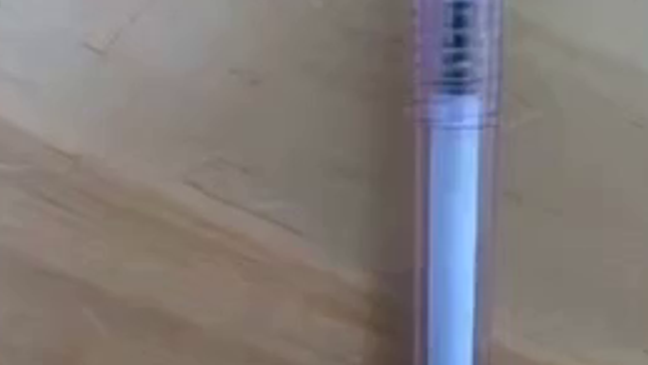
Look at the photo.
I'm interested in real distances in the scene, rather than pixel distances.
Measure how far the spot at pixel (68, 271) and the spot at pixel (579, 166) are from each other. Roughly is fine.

61 mm

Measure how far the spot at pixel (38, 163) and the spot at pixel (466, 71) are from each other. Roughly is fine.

49 mm

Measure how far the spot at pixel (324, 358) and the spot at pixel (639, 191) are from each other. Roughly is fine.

43 mm

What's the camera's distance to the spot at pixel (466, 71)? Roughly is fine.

87 mm

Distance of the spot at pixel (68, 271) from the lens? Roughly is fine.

98 mm

